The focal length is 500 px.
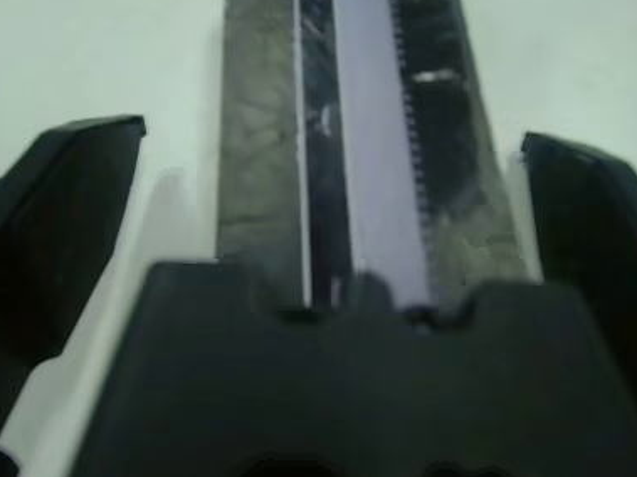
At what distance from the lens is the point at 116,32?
153mm

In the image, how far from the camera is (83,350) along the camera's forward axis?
0.402 feet

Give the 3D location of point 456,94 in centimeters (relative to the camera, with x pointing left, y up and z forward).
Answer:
(-2.9, 3.0, 10.2)

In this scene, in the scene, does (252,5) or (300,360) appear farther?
(252,5)

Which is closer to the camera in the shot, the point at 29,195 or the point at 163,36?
the point at 29,195

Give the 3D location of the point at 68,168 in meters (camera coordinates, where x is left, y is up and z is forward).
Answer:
(0.043, 0.012, 0.085)

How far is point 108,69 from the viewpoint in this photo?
0.487 ft

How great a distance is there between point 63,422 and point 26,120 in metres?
0.086

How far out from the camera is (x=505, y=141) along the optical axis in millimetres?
129

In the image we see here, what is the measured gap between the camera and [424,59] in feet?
0.346

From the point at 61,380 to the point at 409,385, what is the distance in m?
0.101

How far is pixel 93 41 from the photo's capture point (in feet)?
0.501

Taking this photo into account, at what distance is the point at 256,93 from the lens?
105 millimetres

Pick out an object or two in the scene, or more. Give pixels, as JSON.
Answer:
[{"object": "lid", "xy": [353, 136]}]

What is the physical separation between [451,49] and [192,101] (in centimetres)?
7.6

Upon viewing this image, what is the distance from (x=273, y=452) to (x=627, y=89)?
0.448 ft

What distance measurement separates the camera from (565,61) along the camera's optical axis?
5.31 inches

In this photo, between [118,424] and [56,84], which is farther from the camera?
[56,84]
